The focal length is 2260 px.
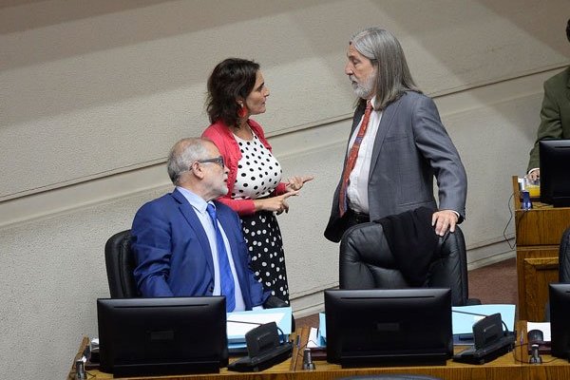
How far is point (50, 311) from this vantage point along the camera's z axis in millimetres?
11367

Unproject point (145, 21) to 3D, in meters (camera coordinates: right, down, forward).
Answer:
(-0.72, -0.88, 11.73)

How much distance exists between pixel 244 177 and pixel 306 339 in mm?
2416

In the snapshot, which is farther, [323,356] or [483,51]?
[483,51]

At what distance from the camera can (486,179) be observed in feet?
48.9

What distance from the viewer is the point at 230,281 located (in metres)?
8.89

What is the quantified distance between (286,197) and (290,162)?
2.93m

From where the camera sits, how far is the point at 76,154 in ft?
37.5

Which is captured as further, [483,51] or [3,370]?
[483,51]

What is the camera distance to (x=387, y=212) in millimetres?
9484

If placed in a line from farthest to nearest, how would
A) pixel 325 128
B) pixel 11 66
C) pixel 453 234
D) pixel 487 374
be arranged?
pixel 325 128, pixel 11 66, pixel 453 234, pixel 487 374

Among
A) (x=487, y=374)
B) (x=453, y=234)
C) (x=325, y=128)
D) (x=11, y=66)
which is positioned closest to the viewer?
(x=487, y=374)

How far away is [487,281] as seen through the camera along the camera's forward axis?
14.2 metres

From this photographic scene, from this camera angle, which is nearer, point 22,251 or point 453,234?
point 453,234

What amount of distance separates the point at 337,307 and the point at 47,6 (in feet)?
14.8

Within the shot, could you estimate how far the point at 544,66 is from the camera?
1516 cm

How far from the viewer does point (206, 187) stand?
29.1ft

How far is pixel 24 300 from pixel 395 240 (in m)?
3.14

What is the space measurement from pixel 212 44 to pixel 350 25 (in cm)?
134

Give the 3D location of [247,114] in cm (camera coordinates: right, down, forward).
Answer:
(-17, -34, 1015)

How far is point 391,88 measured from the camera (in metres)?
9.47

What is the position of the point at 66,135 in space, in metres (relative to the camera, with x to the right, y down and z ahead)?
(-1.10, -0.27, 11.33)

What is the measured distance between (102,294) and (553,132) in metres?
2.58
